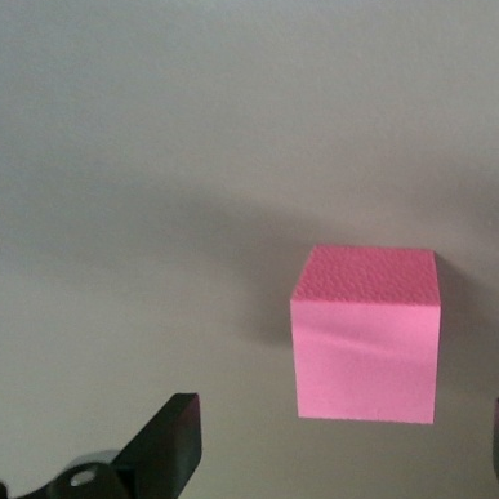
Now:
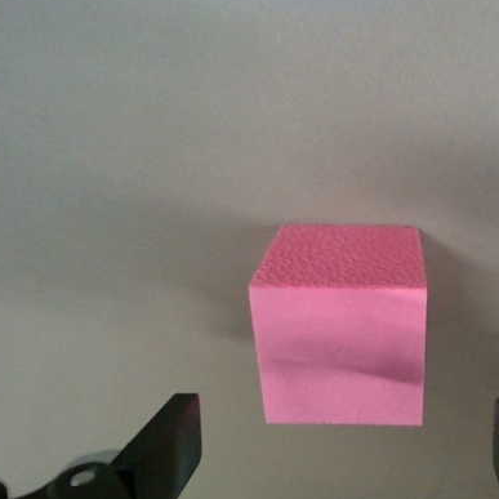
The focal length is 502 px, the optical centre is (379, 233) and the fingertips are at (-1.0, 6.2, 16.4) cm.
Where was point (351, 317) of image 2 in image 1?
[375, 329]
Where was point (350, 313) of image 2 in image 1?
[374, 326]
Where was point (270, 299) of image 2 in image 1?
[307, 312]
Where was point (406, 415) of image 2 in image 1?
[419, 414]
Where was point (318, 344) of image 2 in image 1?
[346, 352]
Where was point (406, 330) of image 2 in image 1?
[422, 342]
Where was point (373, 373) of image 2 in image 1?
[391, 377]
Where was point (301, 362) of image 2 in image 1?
[331, 367]
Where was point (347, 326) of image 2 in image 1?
[372, 337]
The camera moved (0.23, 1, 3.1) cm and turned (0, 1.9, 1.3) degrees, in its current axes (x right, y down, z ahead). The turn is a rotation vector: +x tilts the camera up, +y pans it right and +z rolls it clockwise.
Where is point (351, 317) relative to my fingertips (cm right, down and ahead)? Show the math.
Same point in image 1: (375, 329)
Lens distortion: small
With the camera's turn undone = (375, 329) rotated by (0, -1.9, -1.3) degrees = (361, 329)
Parallax in y = 329 − 317 = 12 px
Pixels from centre = 329 − 233 = 96 px
Depth = (focal length × move down − pixels from centre × move ahead) / parallax = (502 × 1 − 96 × 3.1) / 12 = (502 − 297.6) / 12 = 204.4 / 12 = 17.0 cm
Right of the camera = (x − centre x) × depth / focal length = (351 − 379) × 17.0 / 502 = -0.9 cm
Down from the camera = (y − centre y) × depth / focal length = (317 − 233) × 17.0 / 502 = 2.8 cm
From the fingertips = (right, down, depth) − fingertips = (-0.9, 2.8, 17.0) − (-1.0, 6.2, 16.4) = (0.1, -3.4, 0.6) cm
Would the fingertips close on that exact spot? no
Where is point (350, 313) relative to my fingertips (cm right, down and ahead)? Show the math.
Same point in image 1: (374, 326)
Lens distortion: small
With the camera's turn undone = (374, 326) rotated by (0, -1.9, -1.3) degrees = (359, 326)
Parallax in y = 326 − 313 = 13 px
Pixels from centre = 326 − 233 = 93 px
Depth = (focal length × move down − pixels from centre × move ahead) / parallax = (502 × 1 − 93 × 3.1) / 13 = (502 − 288.3) / 13 = 213.7 / 13 = 16.4 cm
Right of the camera = (x − centre x) × depth / focal length = (350 − 379) × 16.4 / 502 = -0.9 cm
Down from the camera = (y − centre y) × depth / focal length = (313 − 233) × 16.4 / 502 = 2.6 cm
From the fingertips = (right, down, depth) − fingertips = (-0.9, 2.6, 16.4) − (-1.0, 6.2, 16.4) = (0.1, -3.6, 0.0) cm
Would the fingertips close on that exact spot? no
